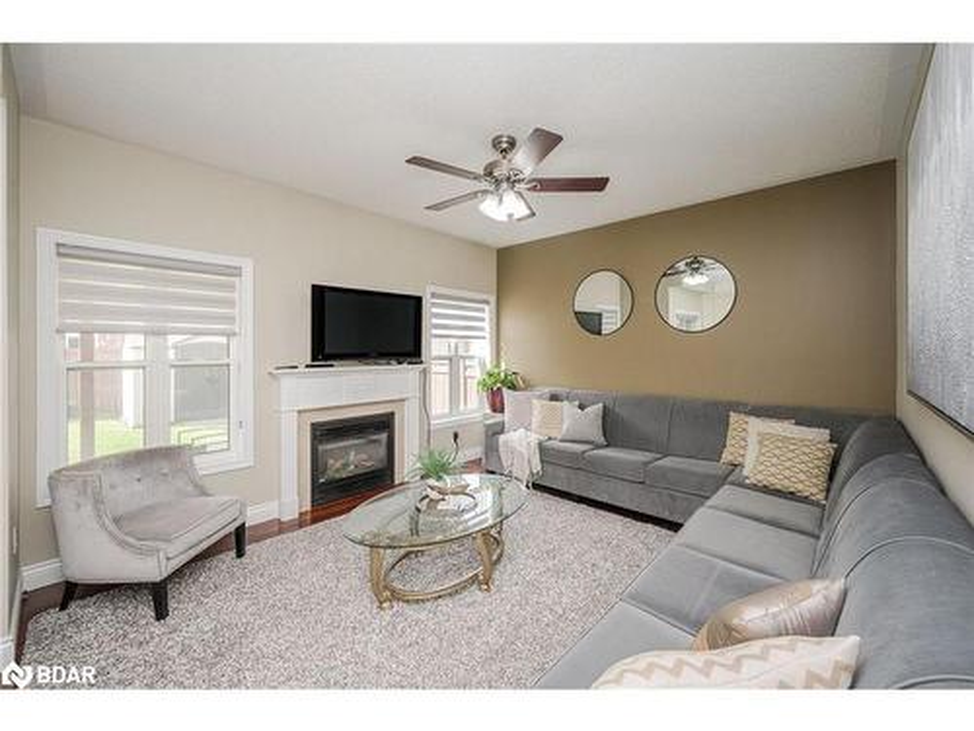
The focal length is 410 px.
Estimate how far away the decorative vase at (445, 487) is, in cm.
250.4
